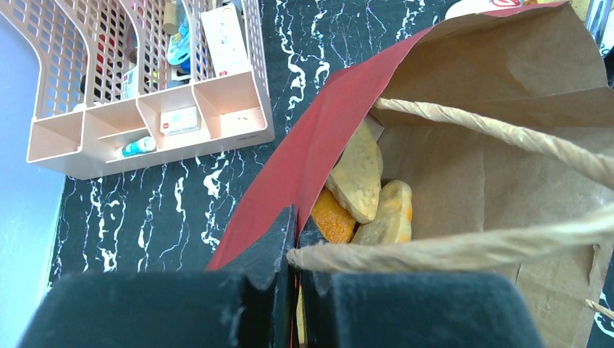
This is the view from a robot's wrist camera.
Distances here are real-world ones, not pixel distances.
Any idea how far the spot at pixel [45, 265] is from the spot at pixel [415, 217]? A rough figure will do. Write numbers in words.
Fifty-four centimetres
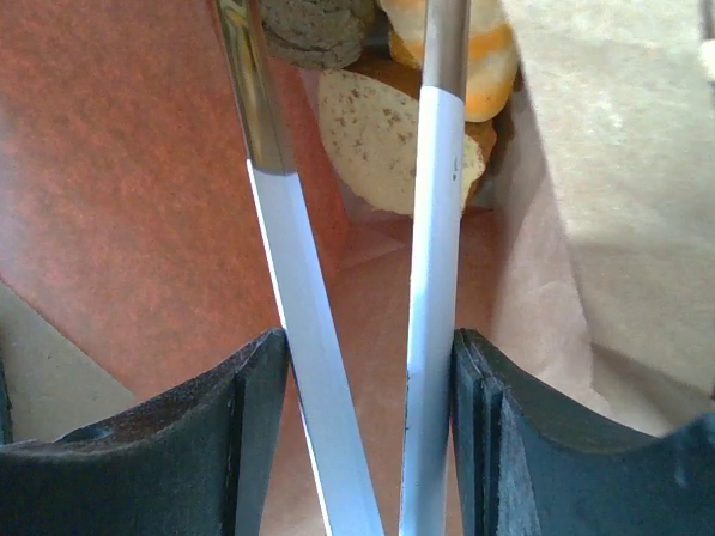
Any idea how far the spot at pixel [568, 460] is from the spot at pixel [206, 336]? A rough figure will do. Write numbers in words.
Nineteen centimetres
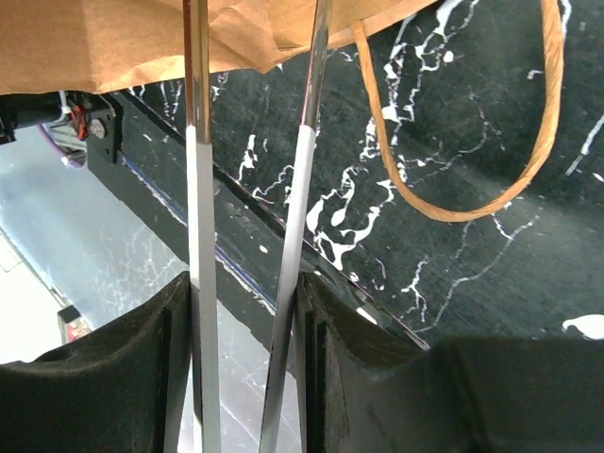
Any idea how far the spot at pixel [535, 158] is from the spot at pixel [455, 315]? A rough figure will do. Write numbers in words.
Ten centimetres
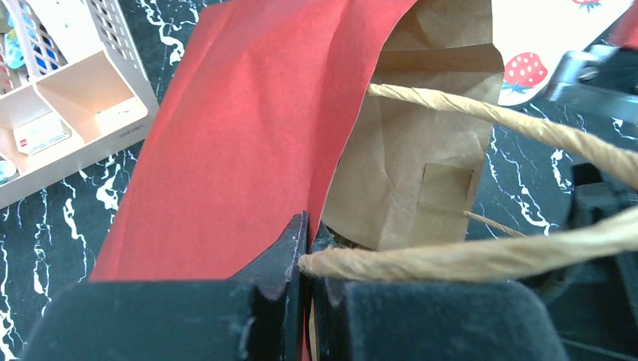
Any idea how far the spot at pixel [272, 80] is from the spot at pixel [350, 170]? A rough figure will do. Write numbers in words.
Eleven centimetres
